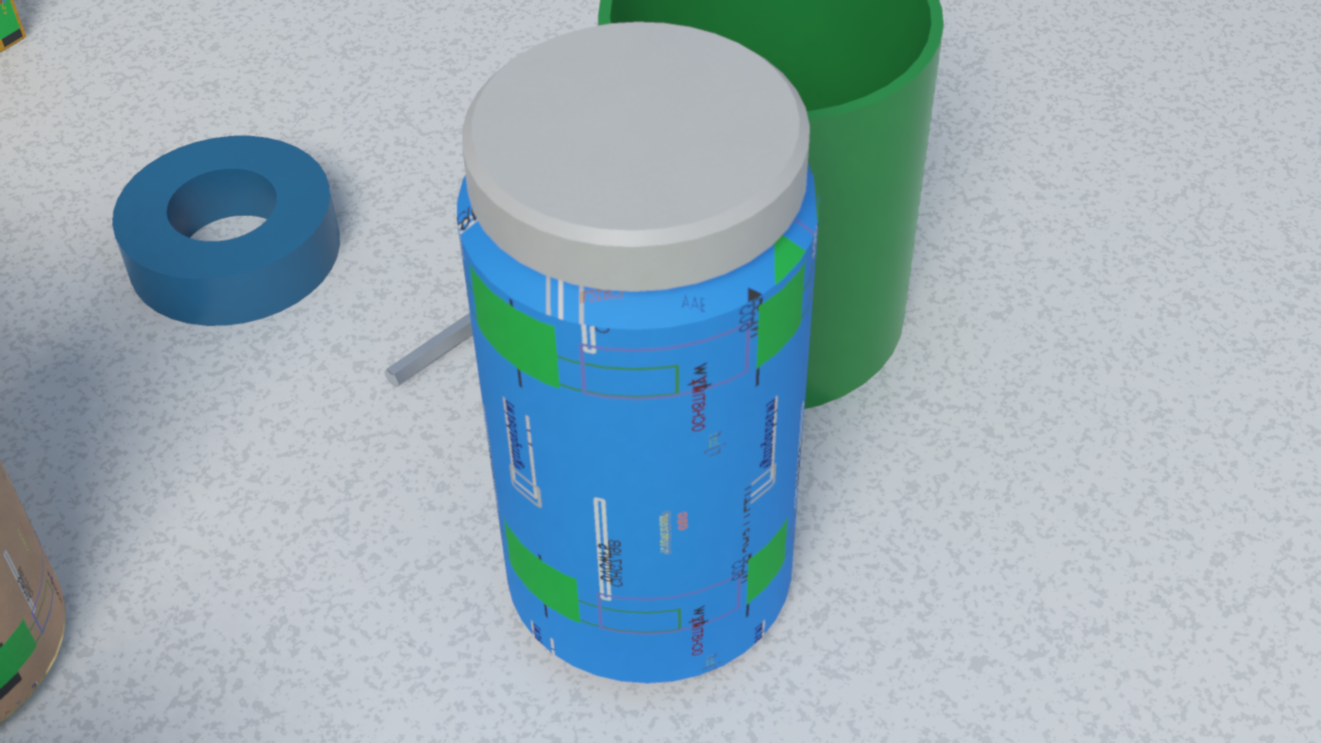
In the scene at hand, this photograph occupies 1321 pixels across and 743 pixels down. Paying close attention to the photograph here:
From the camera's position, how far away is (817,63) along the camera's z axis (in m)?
0.47

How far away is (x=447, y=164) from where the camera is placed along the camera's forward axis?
0.53 meters

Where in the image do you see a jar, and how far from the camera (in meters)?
(642,339), 0.306 meters

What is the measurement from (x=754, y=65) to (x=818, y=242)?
0.09 meters

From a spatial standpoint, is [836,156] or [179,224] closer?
[836,156]

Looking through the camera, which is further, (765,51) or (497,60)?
(497,60)

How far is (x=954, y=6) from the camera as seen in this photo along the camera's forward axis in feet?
1.91

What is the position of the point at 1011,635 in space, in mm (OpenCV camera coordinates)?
(86, 65, 407)

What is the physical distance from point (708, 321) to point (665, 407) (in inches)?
0.91

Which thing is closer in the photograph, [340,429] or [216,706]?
[216,706]

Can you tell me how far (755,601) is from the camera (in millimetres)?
385

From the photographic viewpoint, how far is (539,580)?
37.8 cm

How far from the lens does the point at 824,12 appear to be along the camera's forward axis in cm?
45.2

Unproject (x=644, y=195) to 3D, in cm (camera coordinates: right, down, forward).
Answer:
(-0.3, -3.2, 29.8)

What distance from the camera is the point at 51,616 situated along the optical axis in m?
0.40

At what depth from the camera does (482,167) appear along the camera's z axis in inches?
11.99

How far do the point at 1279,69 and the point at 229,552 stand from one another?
37.3 centimetres

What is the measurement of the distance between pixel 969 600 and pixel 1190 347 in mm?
112
